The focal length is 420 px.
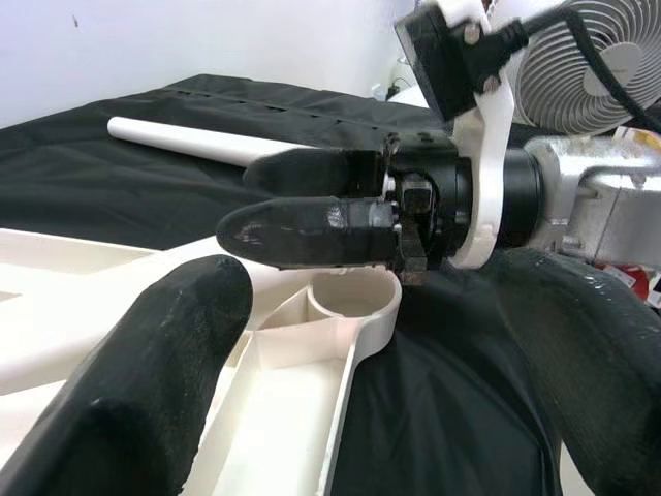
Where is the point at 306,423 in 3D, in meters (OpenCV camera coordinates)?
(-0.012, 0.079, 0.188)

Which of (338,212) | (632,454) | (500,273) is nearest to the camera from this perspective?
(632,454)

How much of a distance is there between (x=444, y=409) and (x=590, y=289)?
0.150 meters

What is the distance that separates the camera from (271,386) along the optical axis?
20.3cm

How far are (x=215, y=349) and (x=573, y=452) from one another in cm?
6.7

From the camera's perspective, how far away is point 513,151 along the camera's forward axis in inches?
7.48

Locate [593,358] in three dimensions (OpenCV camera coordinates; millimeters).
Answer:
(42, 18, 68)

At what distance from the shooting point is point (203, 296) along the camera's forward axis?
7.8 cm

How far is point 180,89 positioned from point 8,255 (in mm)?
402

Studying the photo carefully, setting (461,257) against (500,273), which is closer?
(500,273)

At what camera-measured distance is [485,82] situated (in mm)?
153

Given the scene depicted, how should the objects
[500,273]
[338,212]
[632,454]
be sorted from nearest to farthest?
[632,454]
[500,273]
[338,212]

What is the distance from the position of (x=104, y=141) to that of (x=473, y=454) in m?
0.446

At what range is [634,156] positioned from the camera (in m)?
0.179

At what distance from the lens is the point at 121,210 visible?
0.335m

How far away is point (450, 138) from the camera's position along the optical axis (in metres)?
0.186

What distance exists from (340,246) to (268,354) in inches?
3.00

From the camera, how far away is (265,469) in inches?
6.82

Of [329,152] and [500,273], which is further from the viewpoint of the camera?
[329,152]

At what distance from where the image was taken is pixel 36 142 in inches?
16.89

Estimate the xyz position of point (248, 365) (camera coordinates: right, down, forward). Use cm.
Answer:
(-4.0, 5.6, 19.9)

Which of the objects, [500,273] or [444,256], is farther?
[444,256]

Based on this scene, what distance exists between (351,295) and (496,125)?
121mm
